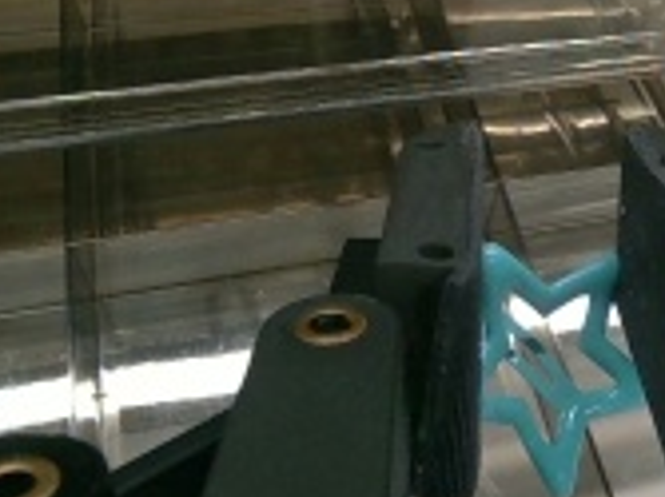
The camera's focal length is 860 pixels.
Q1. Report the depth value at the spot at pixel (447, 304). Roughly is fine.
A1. Its depth is about 81 mm.

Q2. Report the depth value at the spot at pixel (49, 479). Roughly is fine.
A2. Its depth is about 68 mm.

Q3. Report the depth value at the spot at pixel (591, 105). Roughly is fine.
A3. Its depth is about 250 mm.

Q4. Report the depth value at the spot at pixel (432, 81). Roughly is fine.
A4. Its depth is about 141 mm.

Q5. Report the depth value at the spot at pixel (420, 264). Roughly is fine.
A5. Its depth is about 82 mm.

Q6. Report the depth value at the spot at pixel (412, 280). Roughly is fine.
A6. Its depth is about 82 mm.

